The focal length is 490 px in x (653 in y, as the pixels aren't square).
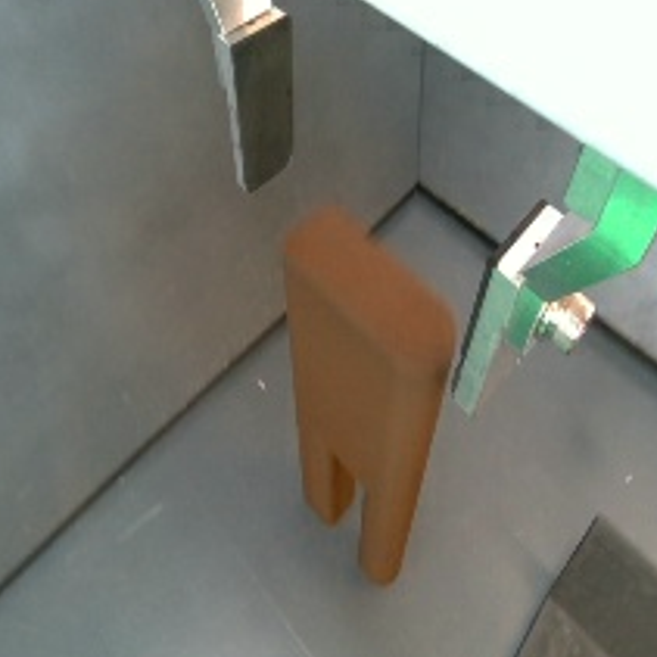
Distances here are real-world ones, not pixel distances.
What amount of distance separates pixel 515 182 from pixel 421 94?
9.6 centimetres

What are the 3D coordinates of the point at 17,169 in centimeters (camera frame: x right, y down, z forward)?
(-16.3, -6.2, 25.6)

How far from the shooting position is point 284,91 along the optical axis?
0.153m

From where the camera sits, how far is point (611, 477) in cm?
28.6

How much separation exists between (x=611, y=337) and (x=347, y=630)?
0.771 ft

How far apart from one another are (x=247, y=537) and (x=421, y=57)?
12.27 inches

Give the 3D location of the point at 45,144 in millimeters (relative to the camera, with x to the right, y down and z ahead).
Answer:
(-152, -74, 263)

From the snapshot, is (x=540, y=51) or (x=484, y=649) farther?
(x=484, y=649)

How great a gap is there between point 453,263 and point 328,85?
0.439ft

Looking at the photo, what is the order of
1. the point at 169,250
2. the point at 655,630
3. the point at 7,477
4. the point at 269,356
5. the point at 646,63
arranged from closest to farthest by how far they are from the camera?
the point at 646,63, the point at 655,630, the point at 7,477, the point at 169,250, the point at 269,356

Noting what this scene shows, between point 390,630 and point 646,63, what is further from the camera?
point 390,630

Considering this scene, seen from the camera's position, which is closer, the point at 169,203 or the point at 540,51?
the point at 540,51

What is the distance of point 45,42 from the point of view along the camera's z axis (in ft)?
0.863

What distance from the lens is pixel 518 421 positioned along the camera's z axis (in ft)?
1.000

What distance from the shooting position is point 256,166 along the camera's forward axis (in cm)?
15.8

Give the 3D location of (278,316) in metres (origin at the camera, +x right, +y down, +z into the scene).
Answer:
(-0.034, -0.006, 0.336)

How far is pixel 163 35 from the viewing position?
29.5cm

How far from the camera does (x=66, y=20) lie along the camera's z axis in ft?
0.881

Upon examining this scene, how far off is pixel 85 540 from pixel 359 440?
0.181 metres

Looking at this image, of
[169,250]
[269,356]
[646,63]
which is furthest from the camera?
[269,356]

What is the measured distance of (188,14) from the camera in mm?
303

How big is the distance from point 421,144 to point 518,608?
0.887 ft

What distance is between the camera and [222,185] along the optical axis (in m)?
0.315
